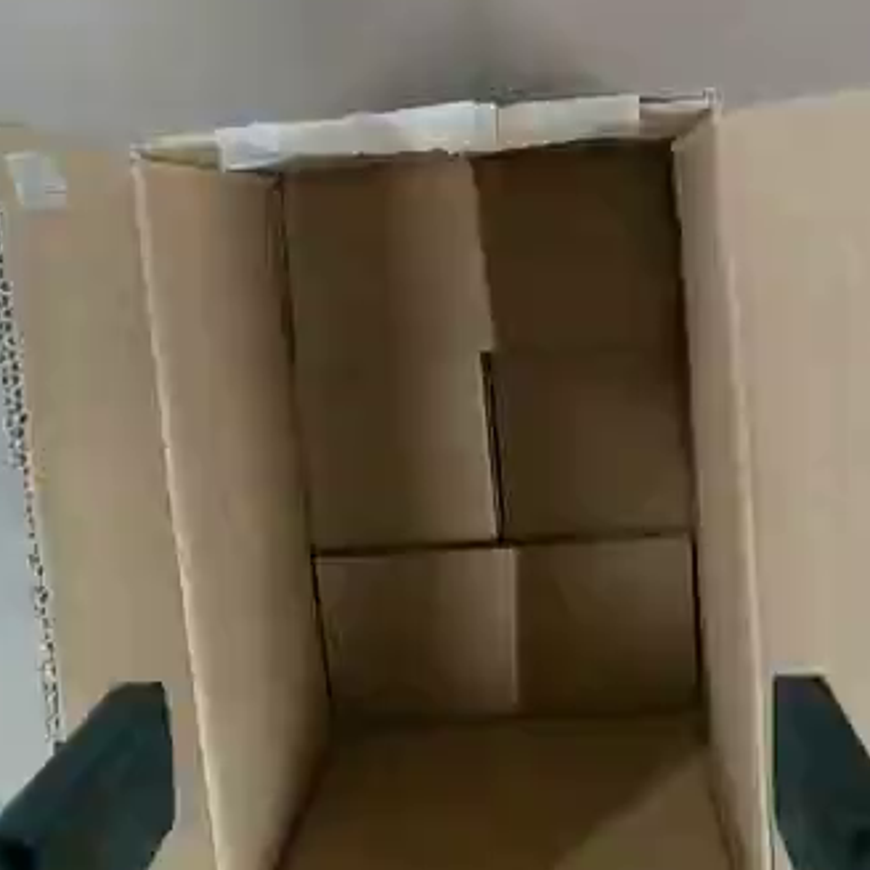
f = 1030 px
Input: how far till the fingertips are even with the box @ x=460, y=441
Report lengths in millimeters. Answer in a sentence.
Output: In the gripper's forward direction, the gap from the tips to the box @ x=460, y=441 measures 443 mm.
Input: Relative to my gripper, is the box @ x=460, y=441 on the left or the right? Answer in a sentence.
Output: Relative to the end effector, the box @ x=460, y=441 falls on the left.
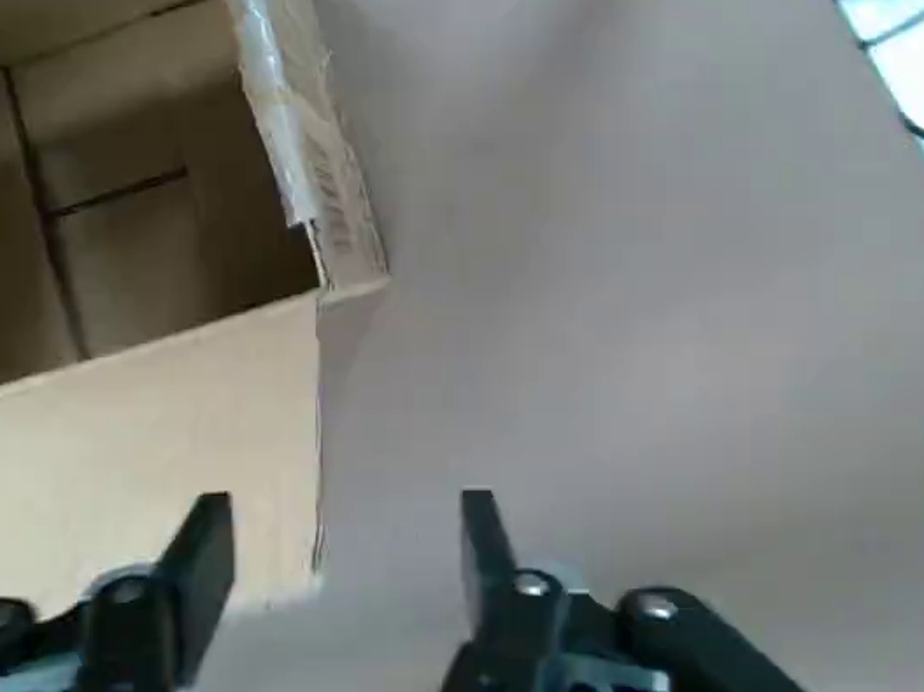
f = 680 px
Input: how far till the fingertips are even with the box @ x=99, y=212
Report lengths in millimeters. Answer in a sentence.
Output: In the gripper's forward direction, the gap from the tips to the box @ x=99, y=212 measures 351 mm.
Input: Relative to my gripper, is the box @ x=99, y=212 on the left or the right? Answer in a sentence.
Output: Relative to the end effector, the box @ x=99, y=212 falls on the left.
